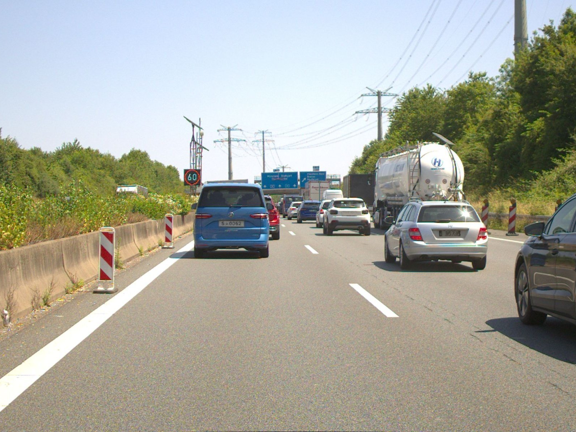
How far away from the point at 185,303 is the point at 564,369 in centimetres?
761

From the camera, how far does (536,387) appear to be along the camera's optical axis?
9.88 metres

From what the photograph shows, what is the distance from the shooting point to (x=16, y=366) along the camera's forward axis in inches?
435

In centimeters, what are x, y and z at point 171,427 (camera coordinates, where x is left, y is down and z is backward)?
(77, 138, -815)

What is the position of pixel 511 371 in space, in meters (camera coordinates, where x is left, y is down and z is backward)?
(-1.95, 1.35, -10.77)

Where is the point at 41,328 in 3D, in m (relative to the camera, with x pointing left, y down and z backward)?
(2.79, 1.27, -13.98)

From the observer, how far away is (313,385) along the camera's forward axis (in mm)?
9931

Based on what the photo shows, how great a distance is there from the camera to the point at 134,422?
326 inches

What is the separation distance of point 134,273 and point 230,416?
15.6 m

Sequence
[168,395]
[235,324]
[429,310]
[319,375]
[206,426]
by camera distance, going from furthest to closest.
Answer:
[429,310] → [235,324] → [319,375] → [168,395] → [206,426]

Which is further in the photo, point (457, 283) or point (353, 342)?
point (457, 283)

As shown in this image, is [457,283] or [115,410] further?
[457,283]

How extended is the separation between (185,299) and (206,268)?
758 cm

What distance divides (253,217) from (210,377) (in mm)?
19901

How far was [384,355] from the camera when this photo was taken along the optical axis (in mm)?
11837

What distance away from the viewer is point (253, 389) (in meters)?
9.75

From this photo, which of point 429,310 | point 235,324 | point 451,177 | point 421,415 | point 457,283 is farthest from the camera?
point 451,177

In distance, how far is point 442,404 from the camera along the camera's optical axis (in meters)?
9.04

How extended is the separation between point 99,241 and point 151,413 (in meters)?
14.8

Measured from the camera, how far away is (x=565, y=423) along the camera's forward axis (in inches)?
328

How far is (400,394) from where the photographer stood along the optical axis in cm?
955

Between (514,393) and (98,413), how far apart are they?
10.6 feet

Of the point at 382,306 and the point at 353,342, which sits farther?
the point at 382,306
